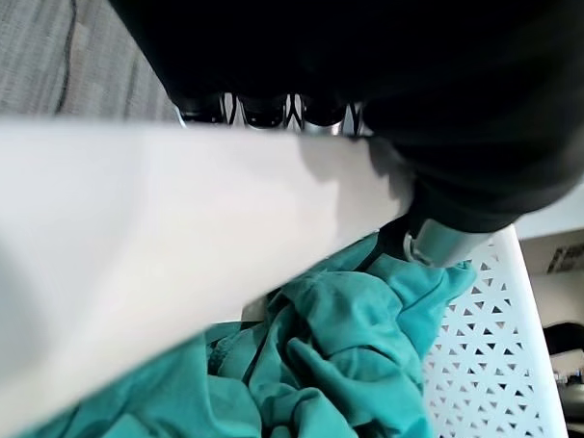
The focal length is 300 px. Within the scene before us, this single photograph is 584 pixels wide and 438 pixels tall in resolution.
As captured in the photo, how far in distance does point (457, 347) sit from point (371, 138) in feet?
0.71

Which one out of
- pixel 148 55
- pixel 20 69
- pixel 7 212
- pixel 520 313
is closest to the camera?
pixel 7 212

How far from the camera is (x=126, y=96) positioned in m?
0.75

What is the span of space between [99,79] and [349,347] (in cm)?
81.8

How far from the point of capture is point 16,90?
1.921ft

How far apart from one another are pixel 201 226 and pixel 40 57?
0.81 meters

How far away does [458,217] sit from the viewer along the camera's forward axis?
0.09 meters

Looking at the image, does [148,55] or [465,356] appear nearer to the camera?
[148,55]

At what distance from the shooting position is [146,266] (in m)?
0.05

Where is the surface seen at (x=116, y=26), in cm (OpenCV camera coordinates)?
(-41.9, -45.9, 76.6)

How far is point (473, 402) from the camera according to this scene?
0.23 meters

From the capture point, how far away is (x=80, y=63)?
684mm

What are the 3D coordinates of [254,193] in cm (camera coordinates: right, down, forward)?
(-0.8, -0.5, 6.6)

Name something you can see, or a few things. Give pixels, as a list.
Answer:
- teal cloth (343, 347)

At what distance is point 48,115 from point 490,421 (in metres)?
0.83

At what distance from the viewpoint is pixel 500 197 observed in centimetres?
7.2

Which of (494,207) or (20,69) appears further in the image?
(20,69)

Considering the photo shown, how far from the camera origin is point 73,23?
69.0 centimetres
